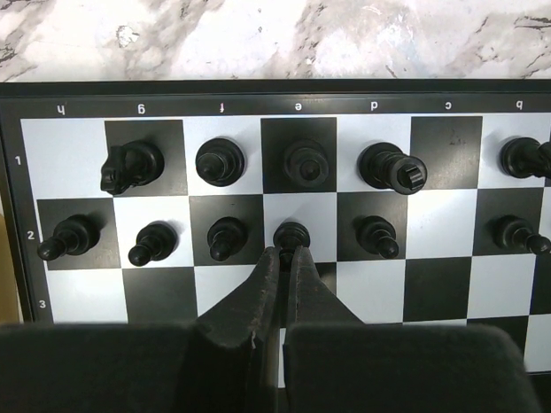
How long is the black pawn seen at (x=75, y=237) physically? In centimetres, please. 2.4 cm
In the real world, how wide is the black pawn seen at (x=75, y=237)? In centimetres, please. 1.5 cm
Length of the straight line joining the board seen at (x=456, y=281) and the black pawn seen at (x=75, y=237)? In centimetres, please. 16.8 cm
